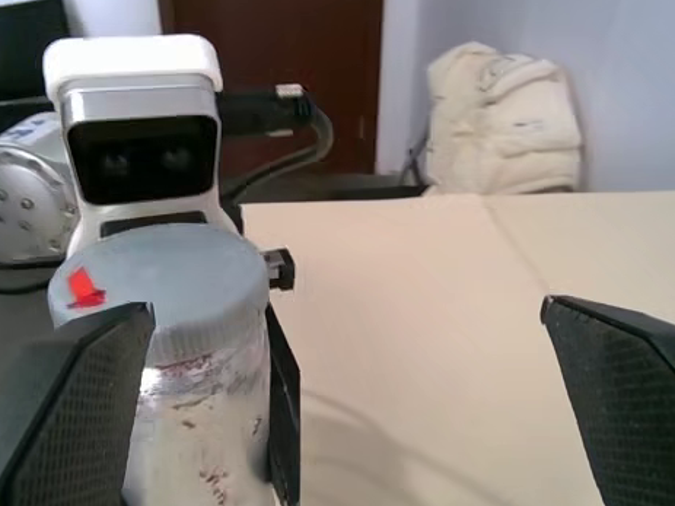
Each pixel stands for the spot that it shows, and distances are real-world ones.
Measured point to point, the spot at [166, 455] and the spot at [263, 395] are 2.8 cm apart.
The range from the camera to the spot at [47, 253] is 25.4 cm.
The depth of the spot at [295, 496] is 15.8 cm.
